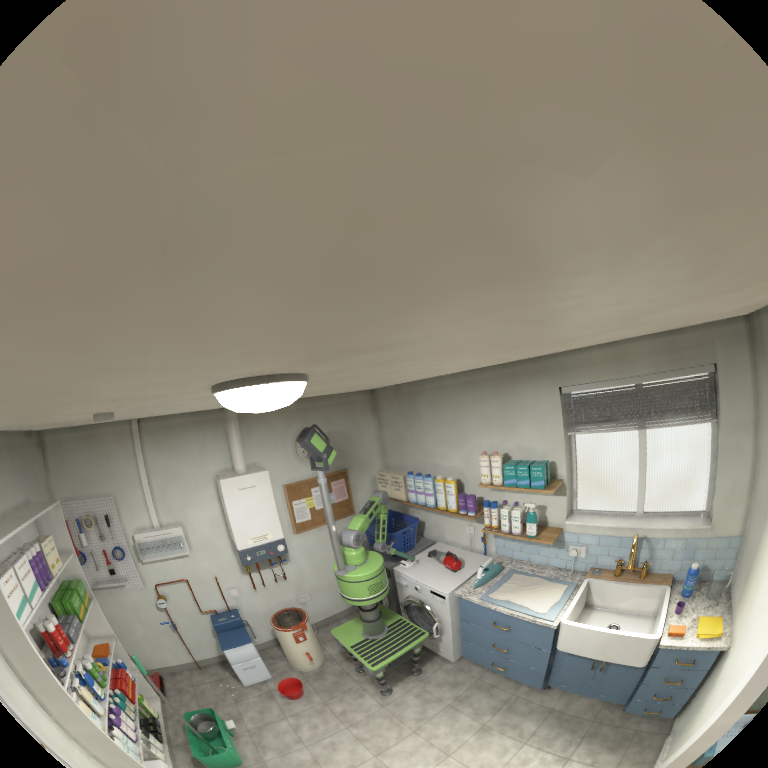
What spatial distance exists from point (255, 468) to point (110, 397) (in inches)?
70.18

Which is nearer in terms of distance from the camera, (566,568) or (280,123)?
(280,123)

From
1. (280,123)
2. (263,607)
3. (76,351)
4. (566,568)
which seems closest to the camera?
(280,123)

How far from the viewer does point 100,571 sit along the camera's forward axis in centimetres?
125.4

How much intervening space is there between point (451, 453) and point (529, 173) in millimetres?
2395

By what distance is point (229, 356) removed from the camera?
1.404ft

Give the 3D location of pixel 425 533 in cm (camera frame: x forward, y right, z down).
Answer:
(267.9, 40.7, 146.5)

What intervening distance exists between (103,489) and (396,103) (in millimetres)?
2696

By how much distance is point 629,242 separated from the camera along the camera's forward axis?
0.18m

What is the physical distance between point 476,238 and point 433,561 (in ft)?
8.31

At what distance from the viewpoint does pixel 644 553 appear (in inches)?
44.04

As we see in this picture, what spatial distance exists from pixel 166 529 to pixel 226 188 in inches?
99.70

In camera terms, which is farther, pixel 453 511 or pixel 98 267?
pixel 453 511

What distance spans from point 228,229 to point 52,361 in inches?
13.31

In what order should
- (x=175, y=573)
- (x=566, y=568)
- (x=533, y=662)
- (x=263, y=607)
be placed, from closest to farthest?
(x=533, y=662) < (x=566, y=568) < (x=175, y=573) < (x=263, y=607)

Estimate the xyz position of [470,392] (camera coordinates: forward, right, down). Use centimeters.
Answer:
(216.7, 64.1, 6.3)

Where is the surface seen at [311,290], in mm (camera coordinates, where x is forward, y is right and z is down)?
(240, -61, -79)

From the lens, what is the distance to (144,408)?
1049mm

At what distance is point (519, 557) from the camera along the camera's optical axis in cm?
185.9

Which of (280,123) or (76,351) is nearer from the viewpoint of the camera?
(280,123)

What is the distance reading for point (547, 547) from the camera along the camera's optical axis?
1.68m

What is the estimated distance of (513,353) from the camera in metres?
1.23

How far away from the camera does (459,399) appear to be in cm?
225.5
